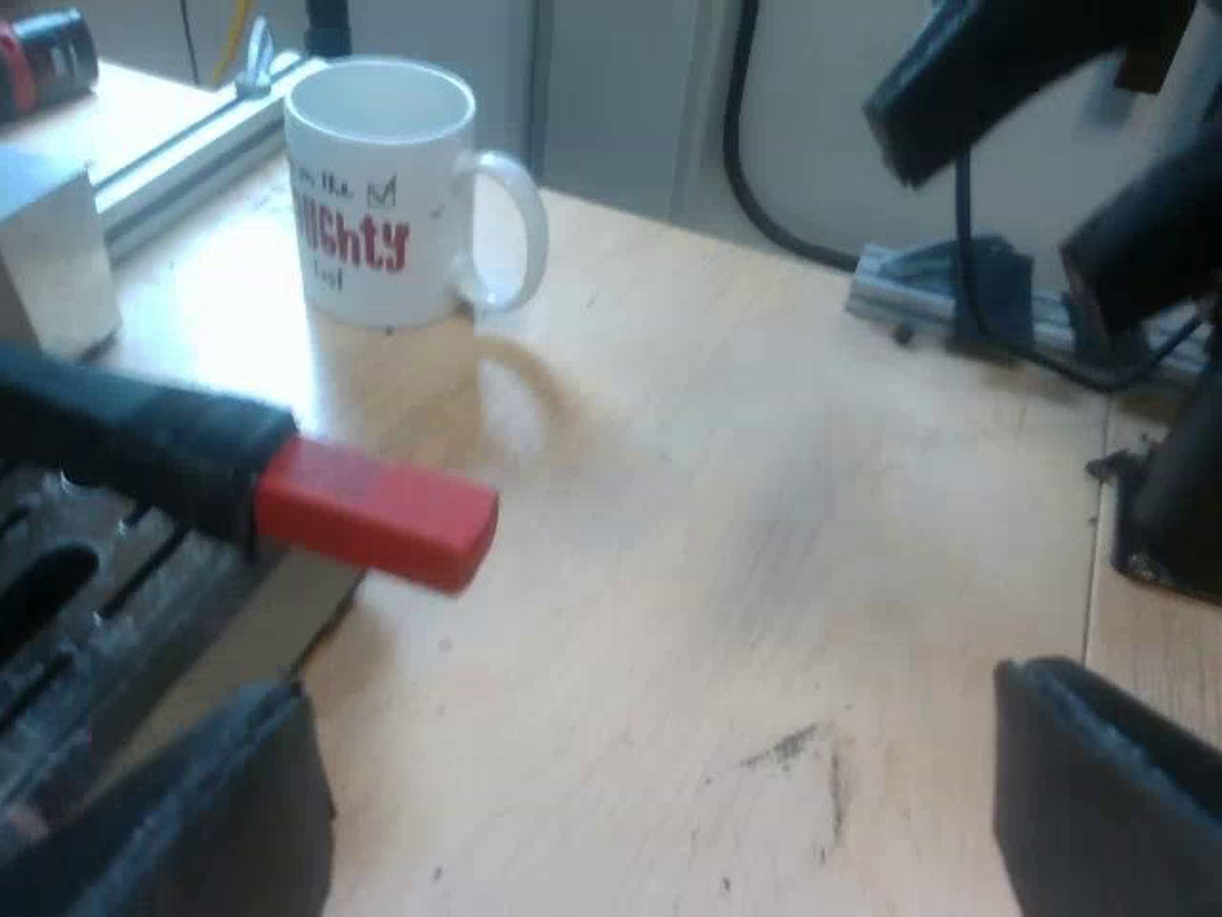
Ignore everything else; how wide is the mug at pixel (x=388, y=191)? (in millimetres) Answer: about 103 mm
